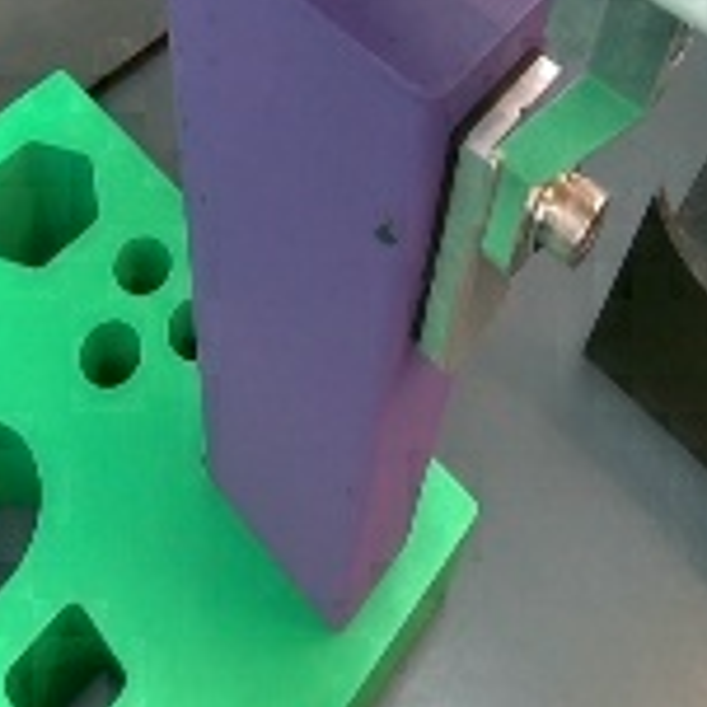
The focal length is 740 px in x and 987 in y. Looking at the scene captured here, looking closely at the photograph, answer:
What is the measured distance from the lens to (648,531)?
0.301 m

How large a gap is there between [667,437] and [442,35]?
253 mm

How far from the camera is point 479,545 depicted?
29.0 centimetres

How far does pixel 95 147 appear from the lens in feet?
0.967

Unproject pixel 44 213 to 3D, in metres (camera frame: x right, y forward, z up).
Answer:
(-0.139, 0.318, 0.048)

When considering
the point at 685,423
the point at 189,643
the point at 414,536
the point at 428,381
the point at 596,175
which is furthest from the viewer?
the point at 596,175

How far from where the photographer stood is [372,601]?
0.739 ft

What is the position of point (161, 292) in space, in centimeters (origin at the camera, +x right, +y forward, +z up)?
(-7.1, 26.6, 1.7)

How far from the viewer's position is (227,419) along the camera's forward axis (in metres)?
0.202

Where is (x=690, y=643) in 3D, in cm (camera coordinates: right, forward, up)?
(12.4, 28.3, -8.0)

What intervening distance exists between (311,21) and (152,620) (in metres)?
0.154

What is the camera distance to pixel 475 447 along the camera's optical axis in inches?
12.19

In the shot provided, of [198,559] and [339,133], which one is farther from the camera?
[198,559]

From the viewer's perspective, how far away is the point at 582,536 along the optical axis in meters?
0.297

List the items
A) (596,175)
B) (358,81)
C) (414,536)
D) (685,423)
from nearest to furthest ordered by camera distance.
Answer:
(358,81)
(414,536)
(685,423)
(596,175)

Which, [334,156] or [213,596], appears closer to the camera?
[334,156]

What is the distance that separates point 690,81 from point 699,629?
9.57 inches

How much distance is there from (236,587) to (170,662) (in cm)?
2.5

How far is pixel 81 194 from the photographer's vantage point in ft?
1.007

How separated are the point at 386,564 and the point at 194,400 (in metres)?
0.078

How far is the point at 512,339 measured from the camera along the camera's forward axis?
335 mm

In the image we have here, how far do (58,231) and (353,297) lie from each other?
0.777 feet

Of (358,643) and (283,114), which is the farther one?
(358,643)
